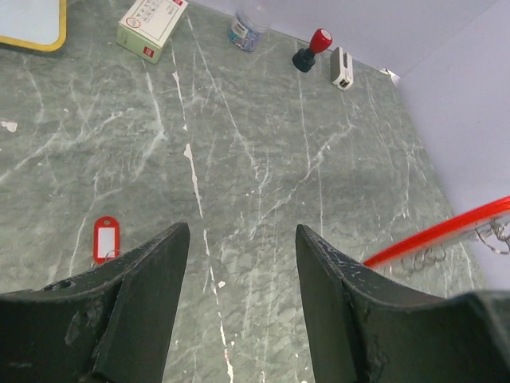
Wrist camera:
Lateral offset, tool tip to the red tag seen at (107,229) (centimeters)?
left 14.4 cm
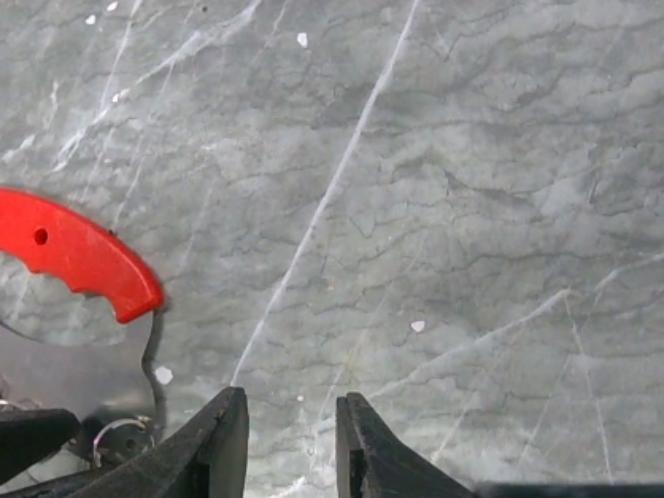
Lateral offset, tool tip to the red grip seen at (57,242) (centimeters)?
left 9.8 cm
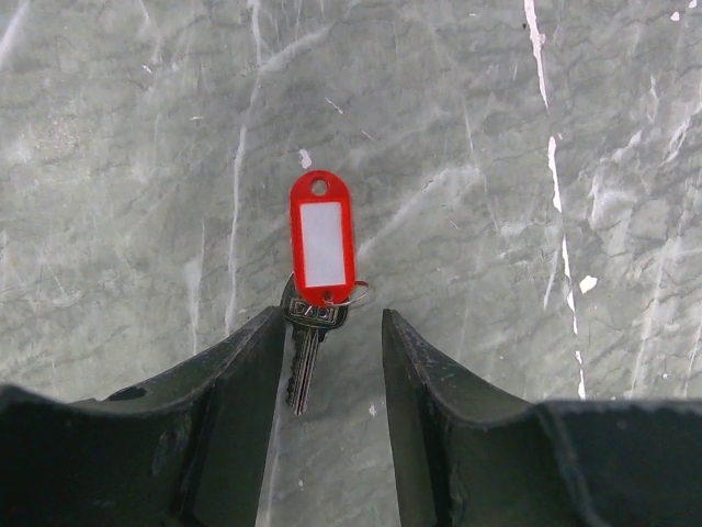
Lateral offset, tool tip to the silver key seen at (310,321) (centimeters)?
left 1.5 cm
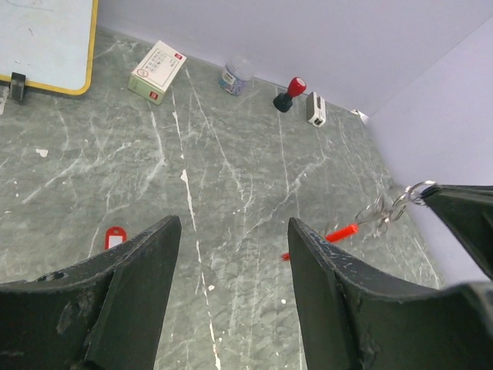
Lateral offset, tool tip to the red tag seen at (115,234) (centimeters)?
left 15.2 cm
